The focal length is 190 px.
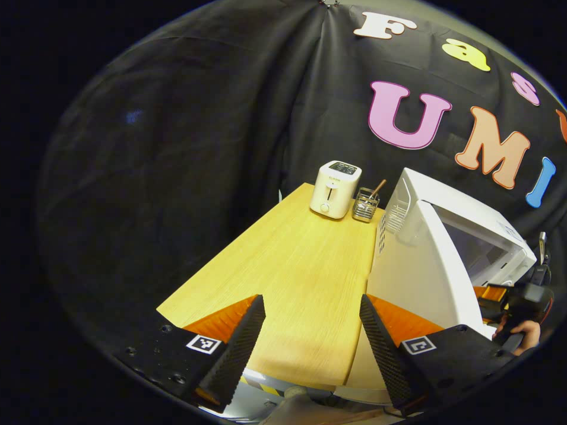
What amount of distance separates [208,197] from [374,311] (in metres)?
0.53

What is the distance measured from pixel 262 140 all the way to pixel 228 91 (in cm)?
28.5

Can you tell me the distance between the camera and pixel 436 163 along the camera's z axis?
21.11 inches

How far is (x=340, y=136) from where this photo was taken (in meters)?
0.70

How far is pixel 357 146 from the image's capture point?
69.5 centimetres

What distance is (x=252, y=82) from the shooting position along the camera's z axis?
0.46m

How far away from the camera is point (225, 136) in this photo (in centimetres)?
49.3

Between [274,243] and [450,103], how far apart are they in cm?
85.0

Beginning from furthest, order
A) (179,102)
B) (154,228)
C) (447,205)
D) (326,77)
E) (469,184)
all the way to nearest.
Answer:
(326,77), (469,184), (154,228), (179,102), (447,205)

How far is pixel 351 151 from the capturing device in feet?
2.34

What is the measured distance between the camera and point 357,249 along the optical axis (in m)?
0.48

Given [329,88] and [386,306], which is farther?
[329,88]

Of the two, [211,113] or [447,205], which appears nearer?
[447,205]

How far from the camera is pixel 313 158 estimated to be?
2.588 ft

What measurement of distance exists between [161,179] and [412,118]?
84.5 centimetres

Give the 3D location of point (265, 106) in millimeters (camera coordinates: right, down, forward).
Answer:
(-84, -439, 596)

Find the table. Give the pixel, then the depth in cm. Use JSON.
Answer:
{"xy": [297, 278], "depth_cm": 37.7}

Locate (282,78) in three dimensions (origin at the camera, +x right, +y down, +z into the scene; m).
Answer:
(-0.031, -0.590, 0.562)
